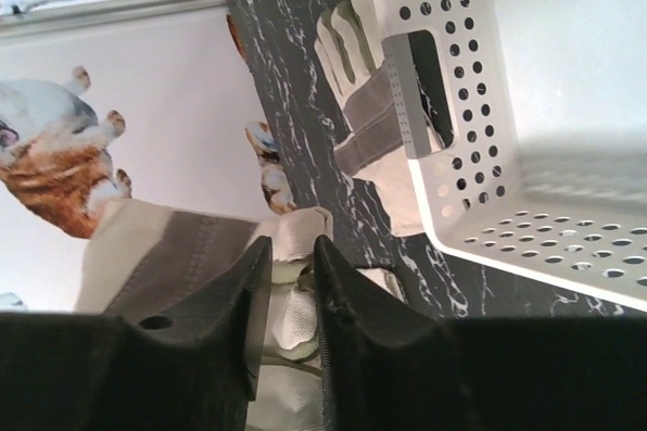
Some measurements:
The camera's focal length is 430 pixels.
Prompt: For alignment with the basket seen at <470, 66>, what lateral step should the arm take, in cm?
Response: Best guess: 11.6 cm right.

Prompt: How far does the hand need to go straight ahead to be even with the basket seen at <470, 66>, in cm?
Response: 16.7 cm more.

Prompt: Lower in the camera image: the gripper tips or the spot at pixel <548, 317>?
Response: The spot at pixel <548, 317> is lower in the camera image.

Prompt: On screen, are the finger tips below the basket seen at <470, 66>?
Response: Yes.

